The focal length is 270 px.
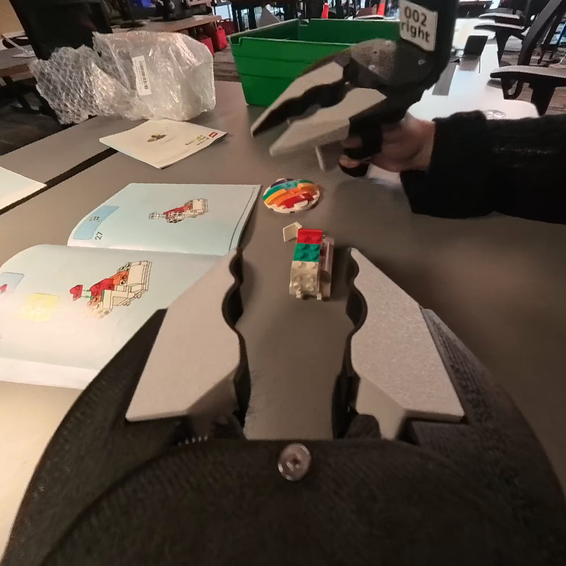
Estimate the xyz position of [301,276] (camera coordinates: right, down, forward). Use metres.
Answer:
(0.012, -0.004, 0.164)

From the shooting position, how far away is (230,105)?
53.3cm

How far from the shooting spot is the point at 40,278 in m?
0.219

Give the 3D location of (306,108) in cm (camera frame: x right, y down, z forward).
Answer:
(2.2, -15.4, 23.3)

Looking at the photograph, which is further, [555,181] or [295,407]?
[555,181]

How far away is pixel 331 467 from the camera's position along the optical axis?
0.163 feet

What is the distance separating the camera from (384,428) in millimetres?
66

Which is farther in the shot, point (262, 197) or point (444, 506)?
point (262, 197)

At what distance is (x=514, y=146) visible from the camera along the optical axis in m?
0.245

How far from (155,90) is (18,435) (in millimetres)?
489

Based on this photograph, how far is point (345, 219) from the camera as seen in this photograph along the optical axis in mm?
275

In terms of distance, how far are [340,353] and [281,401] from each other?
0.161ft

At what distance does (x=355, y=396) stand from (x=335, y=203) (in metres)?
0.255

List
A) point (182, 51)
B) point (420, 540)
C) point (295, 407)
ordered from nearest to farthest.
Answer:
point (420, 540) → point (295, 407) → point (182, 51)

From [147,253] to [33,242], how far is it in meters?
0.147

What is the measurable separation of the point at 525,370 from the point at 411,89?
0.225 m

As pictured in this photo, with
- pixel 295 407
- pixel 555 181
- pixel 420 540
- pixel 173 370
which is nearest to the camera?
pixel 420 540

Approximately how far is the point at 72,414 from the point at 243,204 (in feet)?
0.875

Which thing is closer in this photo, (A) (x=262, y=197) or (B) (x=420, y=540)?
(B) (x=420, y=540)

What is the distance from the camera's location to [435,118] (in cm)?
26.8

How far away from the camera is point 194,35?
115.10 inches

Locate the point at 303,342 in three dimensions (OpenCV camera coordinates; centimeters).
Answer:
(1.6, 4.1, 18.9)

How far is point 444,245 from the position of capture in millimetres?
238
